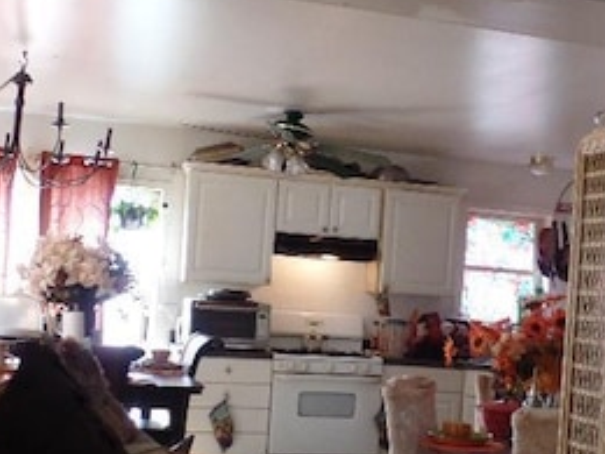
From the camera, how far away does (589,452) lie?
2764mm

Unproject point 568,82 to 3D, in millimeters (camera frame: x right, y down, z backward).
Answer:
(1291, -698, -4727)

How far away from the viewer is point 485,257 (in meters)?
7.62

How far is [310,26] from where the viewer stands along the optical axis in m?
4.16

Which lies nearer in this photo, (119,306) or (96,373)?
(96,373)

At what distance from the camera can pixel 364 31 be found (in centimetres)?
417

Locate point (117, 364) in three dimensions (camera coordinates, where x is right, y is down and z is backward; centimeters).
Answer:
(-70, 53, -385)

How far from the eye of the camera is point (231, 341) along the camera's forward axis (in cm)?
656

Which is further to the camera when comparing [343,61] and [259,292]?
[259,292]

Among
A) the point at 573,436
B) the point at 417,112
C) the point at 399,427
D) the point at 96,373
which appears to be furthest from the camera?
the point at 417,112

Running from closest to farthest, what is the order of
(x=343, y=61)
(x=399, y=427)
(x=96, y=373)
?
1. (x=96, y=373)
2. (x=399, y=427)
3. (x=343, y=61)

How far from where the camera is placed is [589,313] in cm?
284

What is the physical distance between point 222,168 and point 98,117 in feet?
2.95

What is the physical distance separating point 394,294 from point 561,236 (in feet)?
4.51

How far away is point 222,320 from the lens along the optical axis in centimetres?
661

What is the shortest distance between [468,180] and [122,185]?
253 centimetres

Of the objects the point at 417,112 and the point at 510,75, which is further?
the point at 417,112

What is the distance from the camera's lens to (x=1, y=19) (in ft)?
14.7

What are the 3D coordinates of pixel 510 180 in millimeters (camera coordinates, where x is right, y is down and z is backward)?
(1602, -357, -7501)

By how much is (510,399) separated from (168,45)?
224 centimetres

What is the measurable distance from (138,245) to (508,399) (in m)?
3.42

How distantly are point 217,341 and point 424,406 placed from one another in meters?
2.57

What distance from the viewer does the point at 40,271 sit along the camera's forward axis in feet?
14.0
